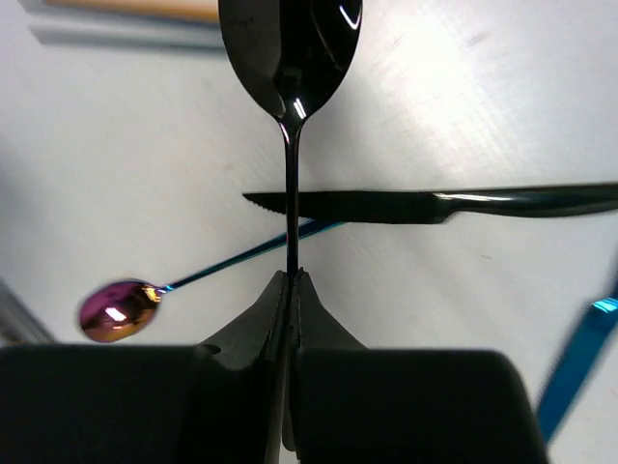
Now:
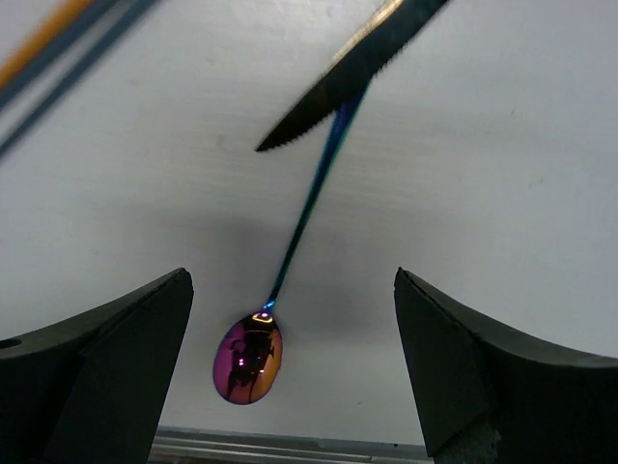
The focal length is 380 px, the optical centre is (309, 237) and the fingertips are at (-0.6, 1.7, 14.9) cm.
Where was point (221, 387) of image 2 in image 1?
[84, 318]
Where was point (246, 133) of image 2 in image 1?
[246, 178]
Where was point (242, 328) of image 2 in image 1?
[132, 289]
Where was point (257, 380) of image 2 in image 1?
[111, 330]
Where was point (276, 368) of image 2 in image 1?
[131, 333]
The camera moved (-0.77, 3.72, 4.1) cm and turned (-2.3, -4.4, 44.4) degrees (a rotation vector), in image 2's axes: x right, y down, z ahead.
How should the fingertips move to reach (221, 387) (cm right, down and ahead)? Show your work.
In image 1: (84, 318)
Lens distortion: small
Corrected for the turn = (84, 318) rotated by (2.3, 4.4, -44.4) degrees = (230, 419)
Shift in y = 419 - 387 = 32 px
Pixels from centre = 419 - 237 = 182 px
Depth = (focal length × move down - pixels from centre × move ahead) / shift = (380 × 3.72 - 182 × 4.1) / 32 = (1413.6 - 746.2) / 32 = 667.4 / 32 = 20.9 cm
Right of the camera = (x - centre x) × depth / focal length = (221 - 309) × 20.9 / 380 = -4.8 cm
Down from the camera = (y - centre y) × depth / focal length = (387 - 237) × 20.9 / 380 = 8.2 cm
From the fingertips = (right, down, depth) - fingertips = (-4.8, 8.2, 20.9) - (-0.6, 1.7, 14.9) = (-4.2, 6.5, 6.0) cm
Is that point where the fingertips would close? no
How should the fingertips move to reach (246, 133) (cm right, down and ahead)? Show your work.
In image 1: (246, 178)
Lens distortion: small
Corrected for the turn = (246, 178) rotated by (2.3, 4.4, -44.4) degrees = (244, 215)
Shift in y = 215 - 133 = 82 px
Pixels from centre = 215 - 237 = -22 px
Depth = (focal length × move down - pixels from centre × move ahead) / shift = (380 × 3.72 - (-22) × 4.1) / 82 = (1413.6 - (-90.2)) / 82 = 1503.8 / 82 = 18.3 cm
Right of the camera = (x - centre x) × depth / focal length = (246 - 309) × 18.3 / 380 = -3.0 cm
Down from the camera = (y - centre y) × depth / focal length = (133 - 237) × 18.3 / 380 = -5.0 cm
From the fingertips = (right, down, depth) - fingertips = (-3.0, -5.0, 18.3) - (-0.6, 1.7, 14.9) = (-2.4, -6.7, 3.4) cm
Is that point where the fingertips would close? no
